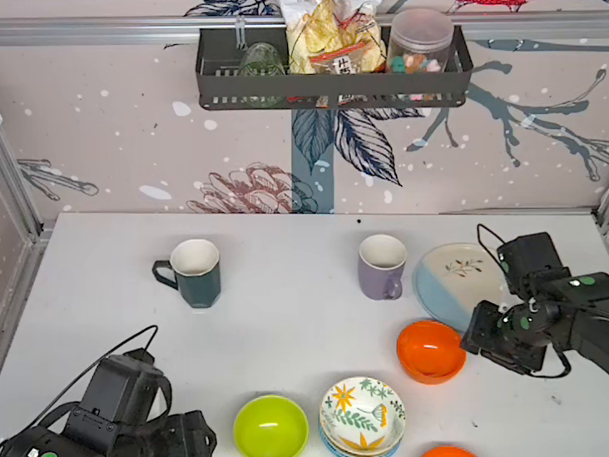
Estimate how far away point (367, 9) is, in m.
0.885
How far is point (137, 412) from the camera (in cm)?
57.7
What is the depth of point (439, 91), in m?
0.903
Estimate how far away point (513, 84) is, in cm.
107.6
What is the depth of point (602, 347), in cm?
58.8
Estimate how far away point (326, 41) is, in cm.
85.7
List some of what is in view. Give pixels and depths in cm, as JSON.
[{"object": "yellow flower patterned bowl", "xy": [360, 416], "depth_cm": 90.3}, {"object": "green item in basket", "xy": [259, 60], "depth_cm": 94.5}, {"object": "lime green bowl", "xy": [271, 429], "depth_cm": 91.2}, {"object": "clear lidded jar", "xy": [419, 39], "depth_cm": 82.9}, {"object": "lavender mug", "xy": [382, 256], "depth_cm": 109.3}, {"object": "dark green mug", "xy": [193, 270], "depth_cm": 102.2}]
